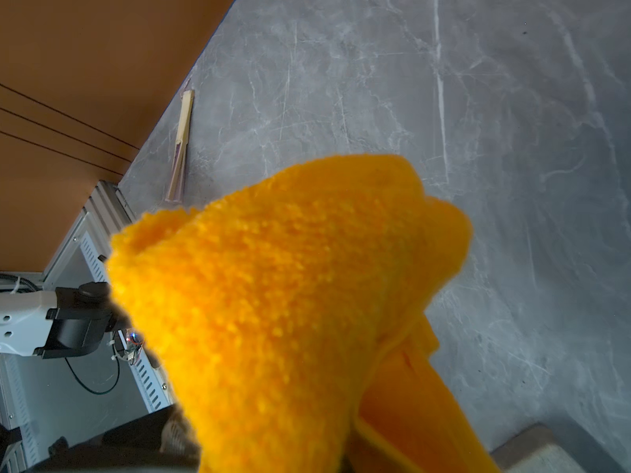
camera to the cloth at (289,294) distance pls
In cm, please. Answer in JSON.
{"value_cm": 5.3}
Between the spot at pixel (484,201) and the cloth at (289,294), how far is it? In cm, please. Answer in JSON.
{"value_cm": 32.1}
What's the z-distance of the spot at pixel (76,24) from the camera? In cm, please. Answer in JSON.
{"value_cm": 38.7}
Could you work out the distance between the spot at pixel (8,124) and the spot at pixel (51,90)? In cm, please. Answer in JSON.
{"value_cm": 9.0}
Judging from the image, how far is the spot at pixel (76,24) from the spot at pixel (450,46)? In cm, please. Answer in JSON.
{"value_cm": 56.4}
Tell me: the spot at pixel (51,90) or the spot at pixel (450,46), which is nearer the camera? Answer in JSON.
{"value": "spot at pixel (450,46)"}
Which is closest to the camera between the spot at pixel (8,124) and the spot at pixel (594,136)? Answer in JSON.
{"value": "spot at pixel (594,136)"}
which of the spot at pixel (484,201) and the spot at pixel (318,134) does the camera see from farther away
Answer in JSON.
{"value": "spot at pixel (318,134)"}
